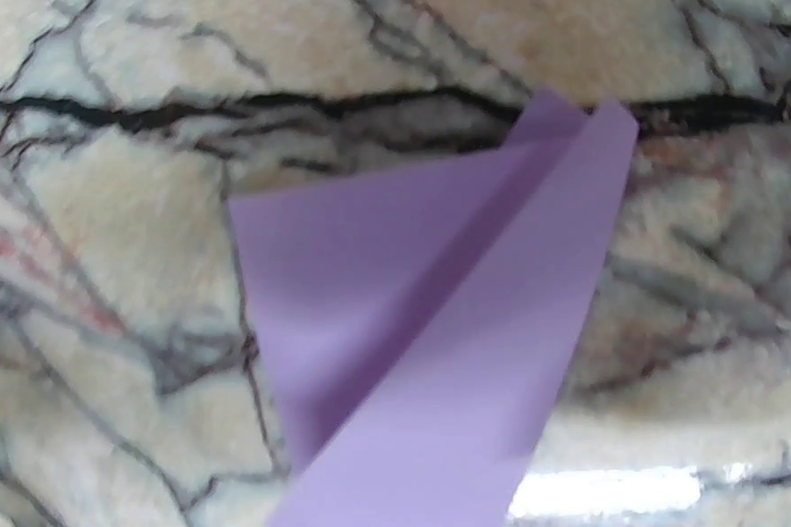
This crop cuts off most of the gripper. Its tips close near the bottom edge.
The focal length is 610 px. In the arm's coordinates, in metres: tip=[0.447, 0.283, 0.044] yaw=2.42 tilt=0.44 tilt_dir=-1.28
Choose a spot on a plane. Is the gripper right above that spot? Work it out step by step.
Plane: at (429, 346)
Going straight down, the gripper lands at: (427, 425)
Gap right in the image ≈ 0.000 m
Gap up in the image ≈ 0.018 m
Image right, in the arm's axes = (cos(yaw), sin(yaw)) = (cos(2.42), sin(2.42)) = (-0.751, 0.661)
Image up, in the arm's axes = (-sin(yaw), cos(yaw)) = (-0.661, -0.751)
Move = gap right × image right + gap up × image up = 0.000 × (-0.751, 0.661) + 0.018 × (-0.661, -0.751) = (-0.012, -0.014) m
Goal = tip + move = (0.447, 0.283) + (-0.012, -0.014) = (0.435, 0.269) m
Length of the move = √((-0.012)² + (-0.014)²) = 0.018 m
Lined up (within 0.02 m)? 0.018 < 0.02, so yes
